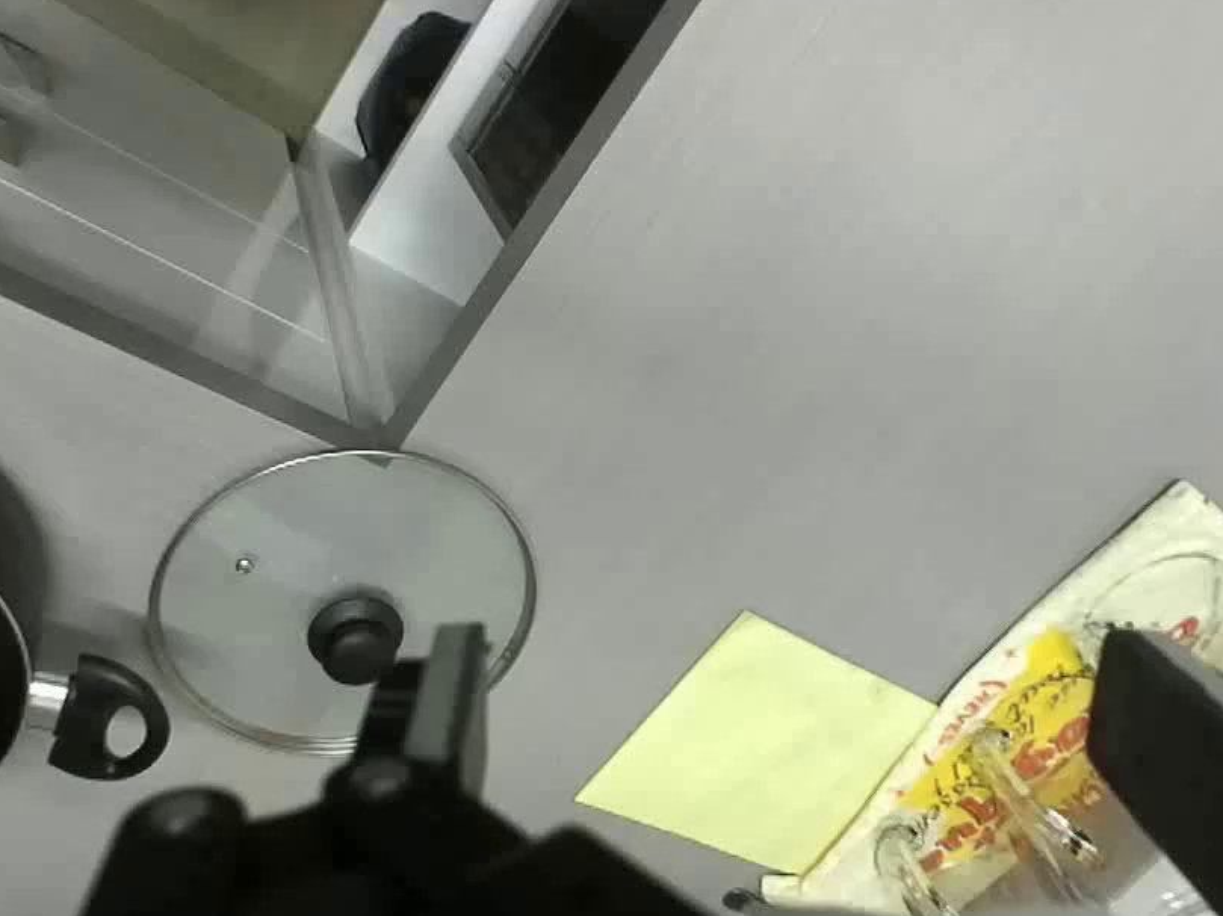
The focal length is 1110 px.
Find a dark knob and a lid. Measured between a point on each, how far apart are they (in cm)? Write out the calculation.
Dark knob: pixel (356, 632), depth ~ 69.6 cm
Lid: pixel (356, 549), depth ~ 69.7 cm
Difference in the image plane ~ 5.2 cm
Depth difference = 69.7 - 69.6 = 0.1 cm
Total distance = sqrt(difference in the image plane**2 + depth difference**2) = sqrt(5.2**2 + 0.1**2) = 5.2 cm
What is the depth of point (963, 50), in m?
0.612
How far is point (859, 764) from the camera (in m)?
0.961
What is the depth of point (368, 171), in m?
1.257
